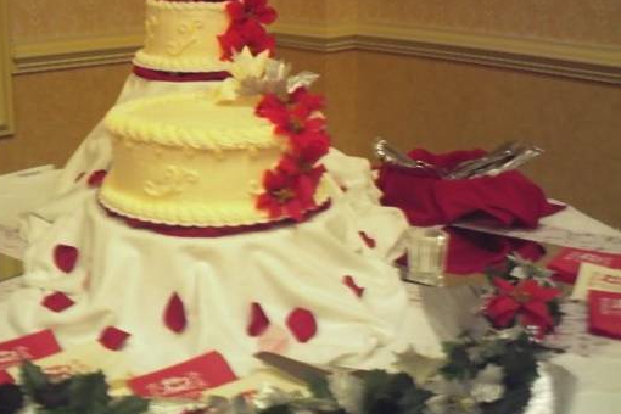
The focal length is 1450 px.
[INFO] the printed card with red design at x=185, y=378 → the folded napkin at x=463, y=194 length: 0.7 m
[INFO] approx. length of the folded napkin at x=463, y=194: 0.3 m
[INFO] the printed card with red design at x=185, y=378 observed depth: 1.7 m
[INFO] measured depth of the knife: 1.7 m
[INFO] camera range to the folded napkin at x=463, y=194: 2.2 m
